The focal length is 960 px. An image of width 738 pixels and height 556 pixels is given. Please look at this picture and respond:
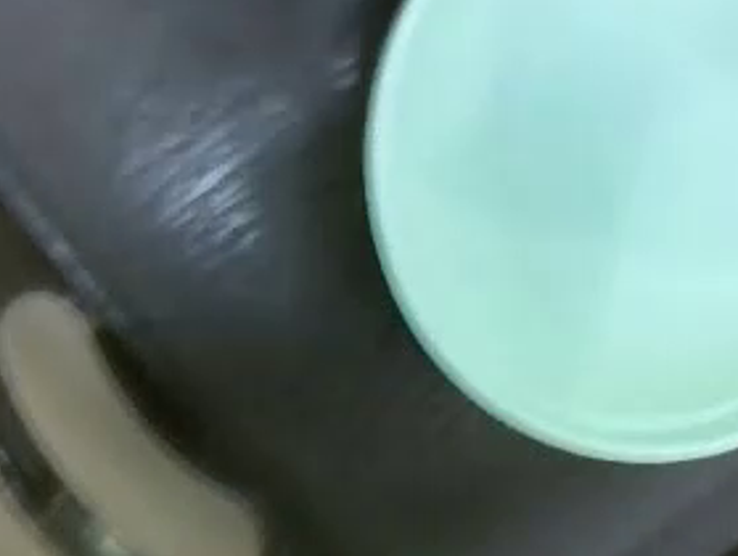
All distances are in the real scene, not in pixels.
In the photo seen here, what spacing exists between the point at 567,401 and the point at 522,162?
0.150 ft

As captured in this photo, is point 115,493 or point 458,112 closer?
point 458,112

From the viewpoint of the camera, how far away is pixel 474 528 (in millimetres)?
236

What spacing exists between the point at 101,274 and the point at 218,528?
0.07 m

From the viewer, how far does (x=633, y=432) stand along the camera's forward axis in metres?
0.18

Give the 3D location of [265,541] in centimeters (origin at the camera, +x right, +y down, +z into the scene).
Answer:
(-2.5, 6.3, 22.4)

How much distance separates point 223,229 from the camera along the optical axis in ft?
0.68

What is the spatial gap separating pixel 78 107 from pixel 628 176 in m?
0.11

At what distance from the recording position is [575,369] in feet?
0.59

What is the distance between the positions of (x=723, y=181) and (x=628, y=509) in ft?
0.34

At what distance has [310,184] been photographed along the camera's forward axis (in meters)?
0.21

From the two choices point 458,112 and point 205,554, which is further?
point 205,554

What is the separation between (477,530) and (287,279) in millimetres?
82

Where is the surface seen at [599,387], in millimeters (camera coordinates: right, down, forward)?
(44, 21, 181)

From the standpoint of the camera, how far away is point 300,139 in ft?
0.67

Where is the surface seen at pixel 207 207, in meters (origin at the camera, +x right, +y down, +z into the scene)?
(-0.035, -0.015, 0.205)

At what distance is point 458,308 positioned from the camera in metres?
0.17

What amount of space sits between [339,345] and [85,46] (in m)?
0.09

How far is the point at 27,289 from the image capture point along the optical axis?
0.20m

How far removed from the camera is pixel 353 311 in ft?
0.71
